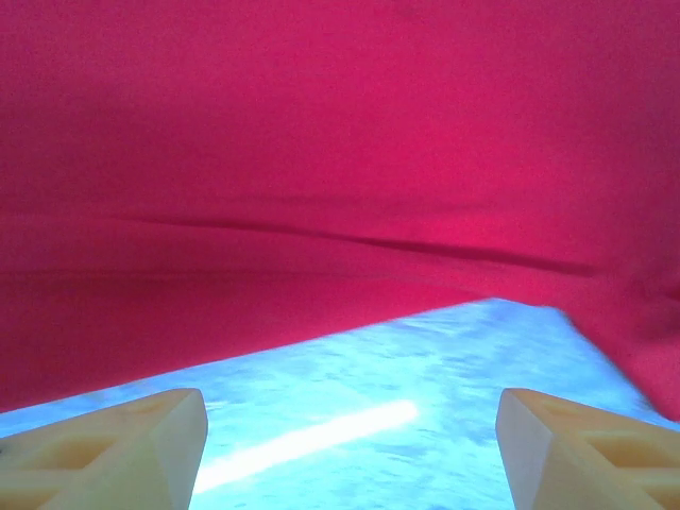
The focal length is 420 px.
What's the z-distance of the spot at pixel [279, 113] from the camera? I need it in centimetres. Looking through the camera, the spot at pixel [279, 113] is about 16.9 centimetres away.
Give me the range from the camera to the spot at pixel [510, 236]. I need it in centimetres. In camera coordinates, the spot at pixel [510, 236] has a depth of 22.4 centimetres.
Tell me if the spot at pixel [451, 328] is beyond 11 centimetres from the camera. Yes
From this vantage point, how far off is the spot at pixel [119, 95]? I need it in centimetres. The distance from the camera to the spot at pixel [119, 95] is 14.4 centimetres.
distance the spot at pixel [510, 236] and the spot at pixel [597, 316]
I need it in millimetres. The Euclidean distance from the spot at pixel [510, 236] to the spot at pixel [597, 316] measures 86 millimetres.
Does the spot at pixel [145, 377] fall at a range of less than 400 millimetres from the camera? Yes
